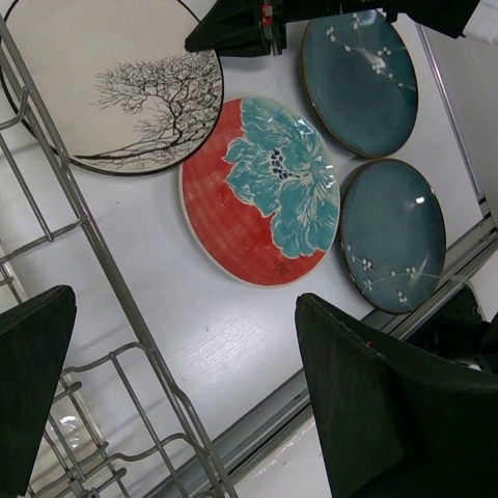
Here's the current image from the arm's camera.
Which sideways direction, as seen in the image, moves the gripper toward the cream plate at pixel (97, 82)? Return JSON.
Answer:
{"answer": "left"}
which way does the cream plate at pixel (97, 82) need to move to get to the red plate at pixel (261, 187)? left or right? Return JSON.
Answer:
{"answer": "right"}
With the cream plate at pixel (97, 82) as the fixed target, is the red plate at pixel (261, 187) moved down or up in the image? Return JSON.
Answer:
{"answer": "up"}
